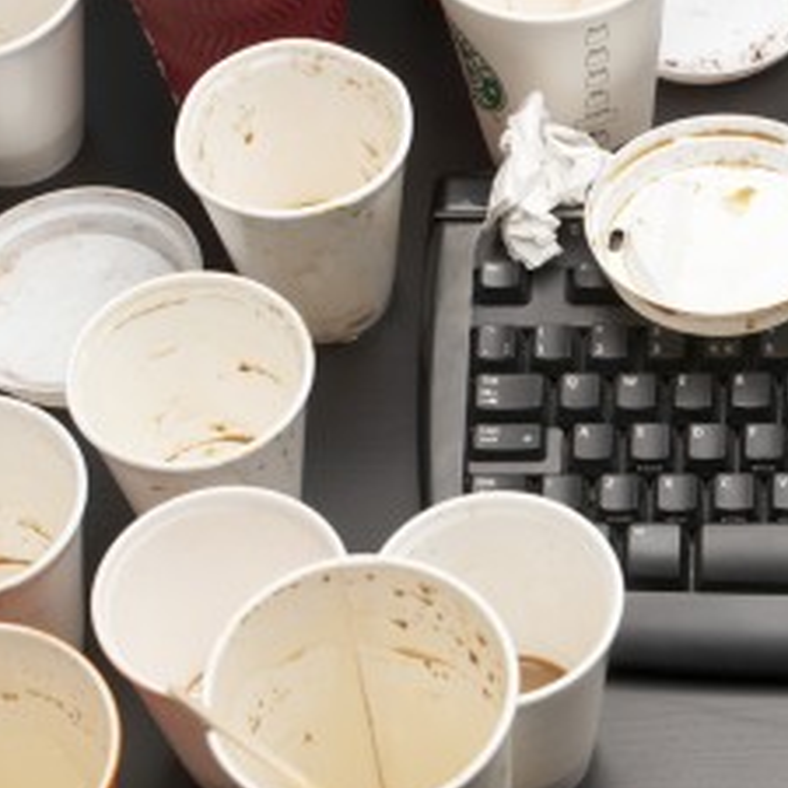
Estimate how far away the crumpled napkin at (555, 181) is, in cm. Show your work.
Endpoints: (582, 131), (514, 261)
Physical size ~ 5.0 cm
Apparent size = sqrt((582 - 514)**2 + (261 - 131)**2) = 147 px
Focal length ~ 2830 px
Distance from the camera = focal length * physical size / apparent size = 2830 * 5.0 / 147 = 96.3 cm
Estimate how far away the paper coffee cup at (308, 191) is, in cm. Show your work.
Endpoints: (320, 39), (320, 344)
Physical size ~ 10.2 cm
Apparent size = 344 - 39 = 305 px
Distance from the camera = focal length * physical size / apparent size = 2830 * 10.2 / 305 = 94.6 cm
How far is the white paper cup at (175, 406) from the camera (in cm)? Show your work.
Endpoints: (66, 388), (313, 388)
Physical size ~ 7.9 cm
Apparent size = 313 - 66 = 247 px
Distance from the camera = focal length * physical size / apparent size = 2830 * 7.9 / 247 = 90.5 cm
